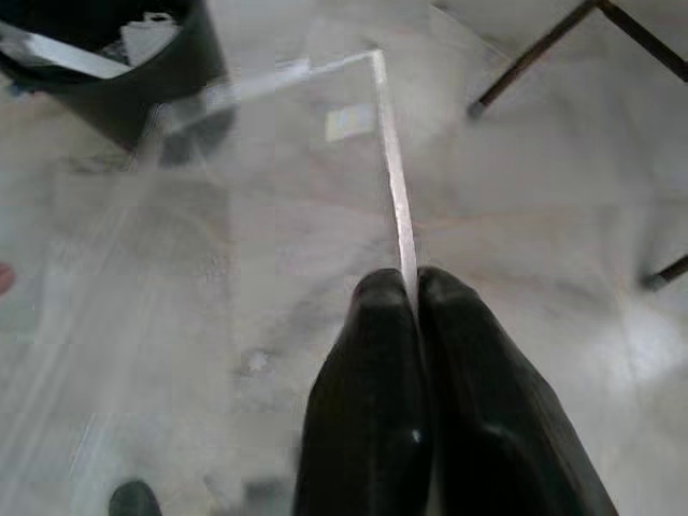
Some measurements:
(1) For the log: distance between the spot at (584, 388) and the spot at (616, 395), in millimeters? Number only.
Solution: 50
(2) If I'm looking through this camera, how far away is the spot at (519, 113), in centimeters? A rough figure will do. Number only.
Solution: 88
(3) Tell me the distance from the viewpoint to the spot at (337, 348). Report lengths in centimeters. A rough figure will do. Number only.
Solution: 8
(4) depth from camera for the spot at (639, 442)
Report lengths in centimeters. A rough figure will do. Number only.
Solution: 68
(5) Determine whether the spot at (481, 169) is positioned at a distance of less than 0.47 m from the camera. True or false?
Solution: False.
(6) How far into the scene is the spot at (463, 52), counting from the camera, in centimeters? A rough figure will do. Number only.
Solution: 89
